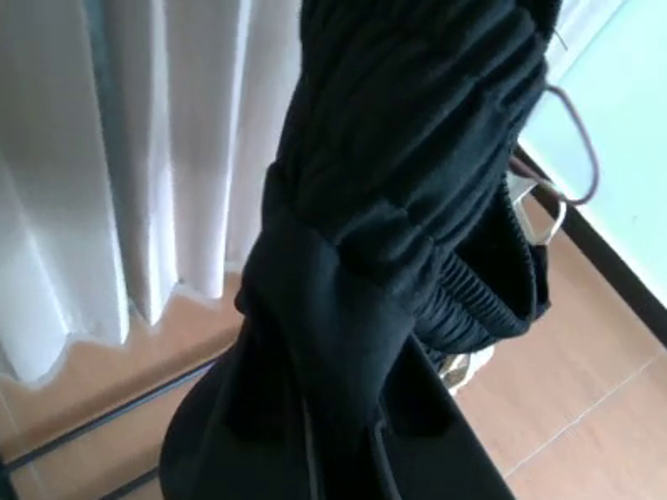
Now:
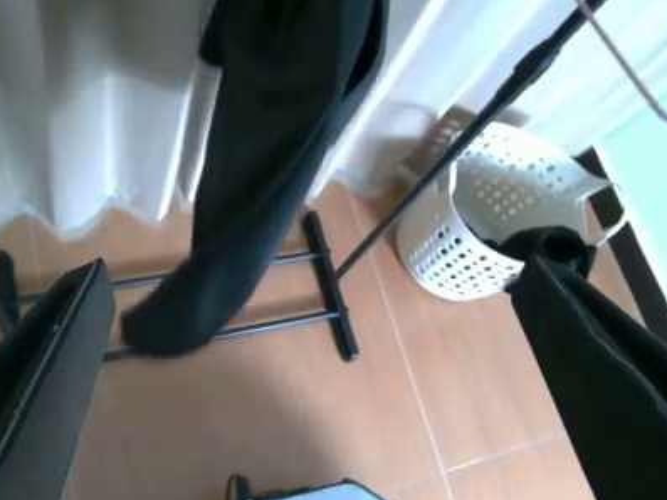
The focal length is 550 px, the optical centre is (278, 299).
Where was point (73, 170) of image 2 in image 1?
[22, 328]
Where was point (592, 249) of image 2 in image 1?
[541, 248]
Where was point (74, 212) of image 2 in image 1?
[36, 362]
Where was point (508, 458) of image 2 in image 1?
[529, 467]
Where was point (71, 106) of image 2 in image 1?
[2, 276]
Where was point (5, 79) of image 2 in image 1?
out of view
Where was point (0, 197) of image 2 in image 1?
out of view
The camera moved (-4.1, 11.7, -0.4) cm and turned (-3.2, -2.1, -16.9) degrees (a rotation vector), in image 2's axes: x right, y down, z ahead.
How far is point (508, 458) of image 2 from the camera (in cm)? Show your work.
In image 1: (529, 467)
Lens distortion: small
With the camera's turn undone = (529, 467) rotated by (3.2, 2.1, 16.9) degrees = (493, 505)
Disparity in y = 505 - 458 = 47 px
Pixels from centre = 505 - 299 = 206 px
Depth = (focal length × move down - pixels from centre × move ahead) / disparity = (550 × 11.7 - 206 × (-0.4)) / 47 = (6435 - (-82.4)) / 47 = 6517.4 / 47 = 138.7 cm
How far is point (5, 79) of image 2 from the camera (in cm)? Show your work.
In image 1: out of view, so can't triangulate
Depth ≈ 88.9 cm
